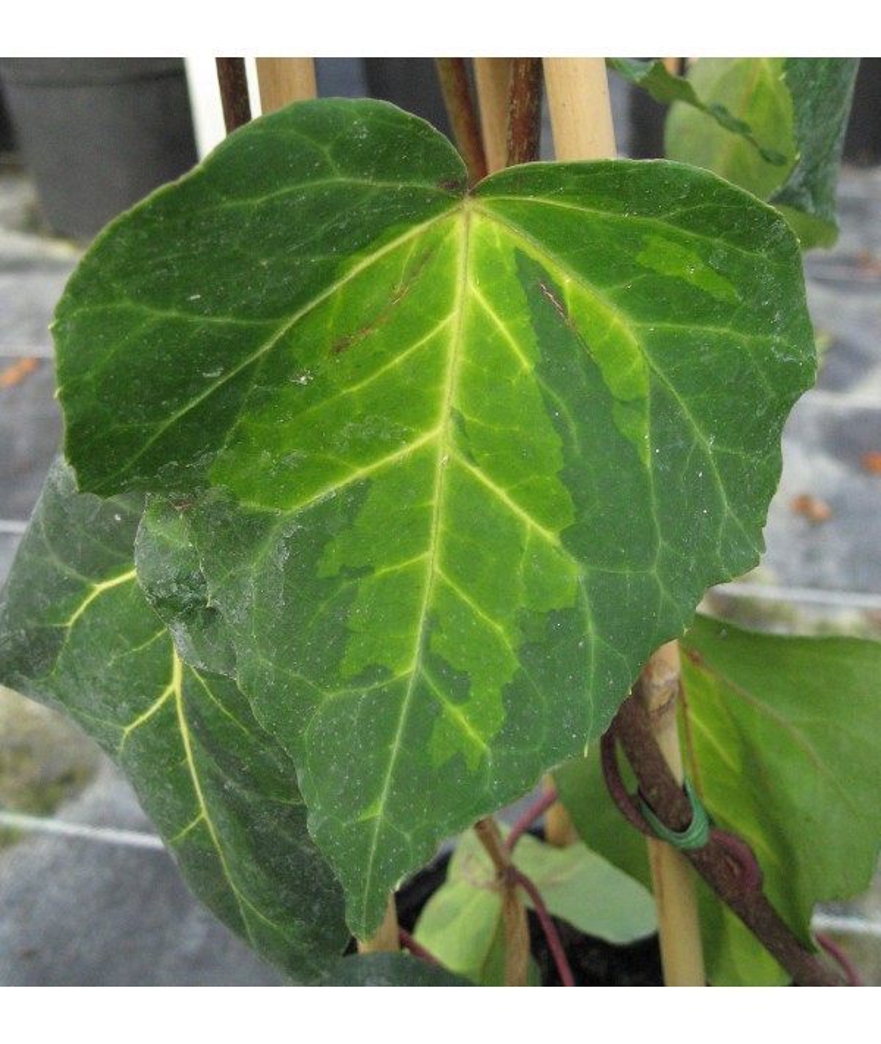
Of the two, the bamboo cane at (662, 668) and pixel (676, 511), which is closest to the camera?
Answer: Pixel (676, 511), it seems.
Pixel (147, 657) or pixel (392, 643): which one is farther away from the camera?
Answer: Pixel (147, 657) is the farther one.
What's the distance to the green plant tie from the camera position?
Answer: 12.7 inches from the camera.
